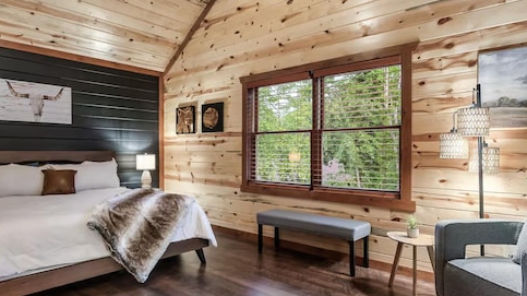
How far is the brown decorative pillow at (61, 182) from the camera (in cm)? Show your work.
Endpoints: (42, 182), (75, 182)
Physical span ≈ 34.9 cm
Span in the image = 75 - 42 = 33 px
Focal length ≈ 360 px
Distance = focal length · physical span / span in the image = 360 · 34.9 / 33 = 380.7 cm
